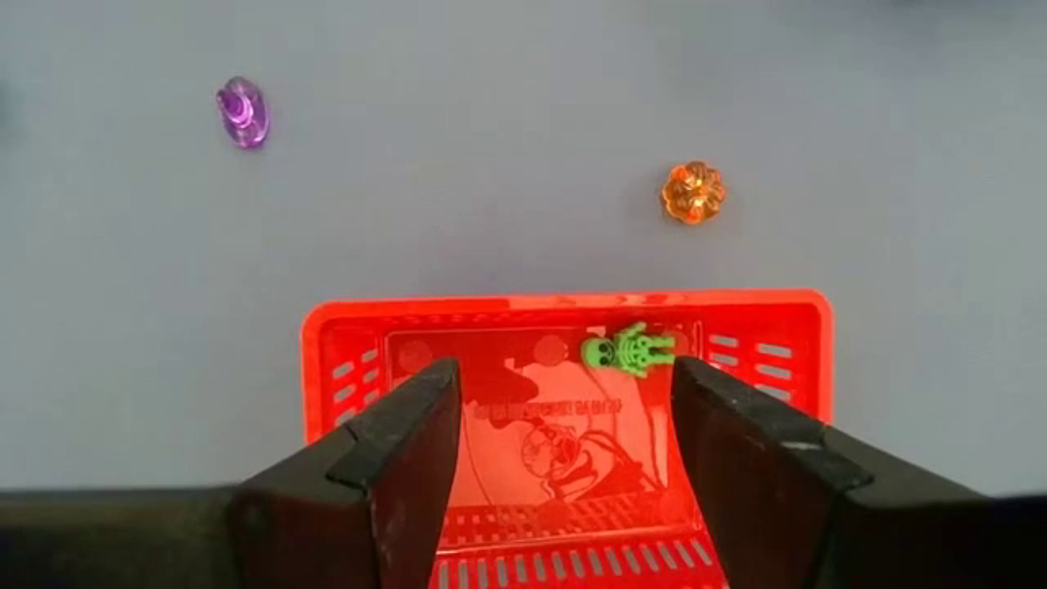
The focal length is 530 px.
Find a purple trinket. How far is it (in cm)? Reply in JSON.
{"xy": [241, 105], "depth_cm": 18.2}
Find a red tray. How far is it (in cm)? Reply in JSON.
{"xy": [573, 509], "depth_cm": 20.6}
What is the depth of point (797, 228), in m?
0.221
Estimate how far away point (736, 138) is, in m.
0.216
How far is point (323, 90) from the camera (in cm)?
19.2
